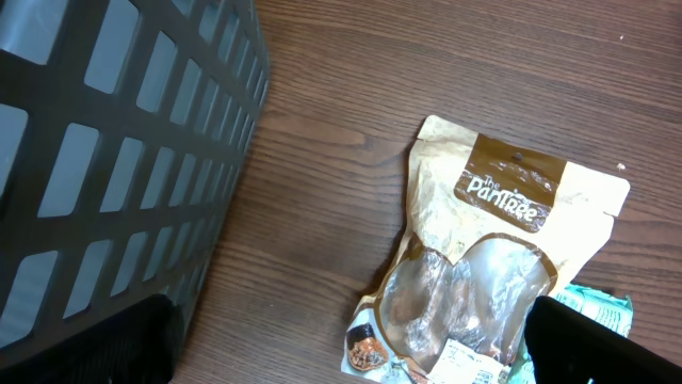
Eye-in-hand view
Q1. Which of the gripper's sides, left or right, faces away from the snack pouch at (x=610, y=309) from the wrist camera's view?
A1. Left.

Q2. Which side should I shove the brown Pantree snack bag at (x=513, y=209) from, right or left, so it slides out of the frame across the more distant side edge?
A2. Right.

